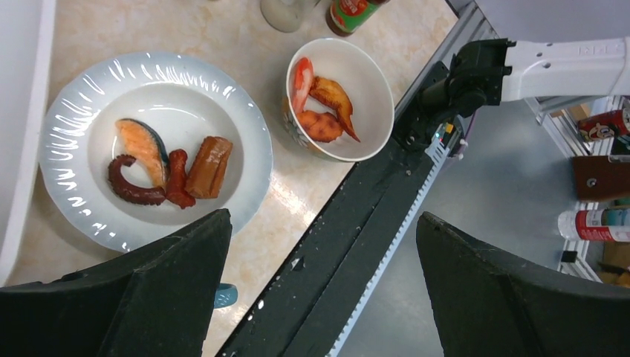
Q1. Measuring the gap starting at the gripper and ending at the blue mug located at (226, 295), which direction would the ruler point, from the camera's view, right or left?
A1. left

Q2. Suppose a toy car drives from the white plate located at (163, 88) straight to the photo's right side. Does it have to cross the middle of the photo?
A2. yes

